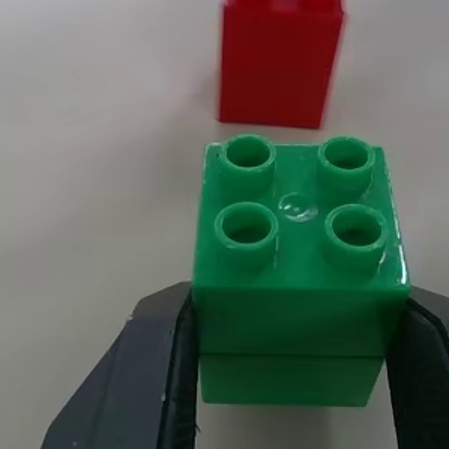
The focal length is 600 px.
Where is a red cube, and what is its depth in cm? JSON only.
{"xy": [284, 14], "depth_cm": 14.7}
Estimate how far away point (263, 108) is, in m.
0.170
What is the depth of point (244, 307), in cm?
9.1
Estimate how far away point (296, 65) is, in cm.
15.9
